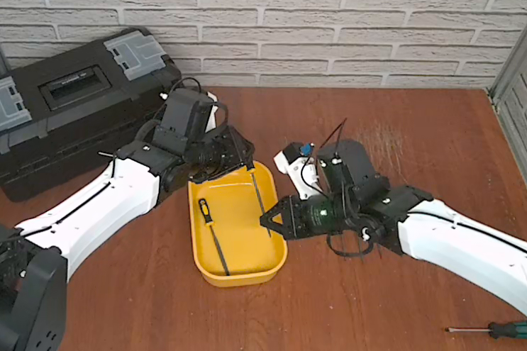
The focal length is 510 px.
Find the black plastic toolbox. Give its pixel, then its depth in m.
(55, 125), 0.941 m
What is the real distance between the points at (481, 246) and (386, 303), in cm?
41.0
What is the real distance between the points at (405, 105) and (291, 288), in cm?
54.4
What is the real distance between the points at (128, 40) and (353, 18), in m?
0.489
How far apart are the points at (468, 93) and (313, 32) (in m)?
0.418
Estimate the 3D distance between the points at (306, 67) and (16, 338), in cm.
91.7
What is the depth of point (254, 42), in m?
1.173
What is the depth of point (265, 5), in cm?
109.5
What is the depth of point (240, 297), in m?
0.913
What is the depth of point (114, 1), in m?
1.092
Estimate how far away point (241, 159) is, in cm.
77.5
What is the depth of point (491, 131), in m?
1.162
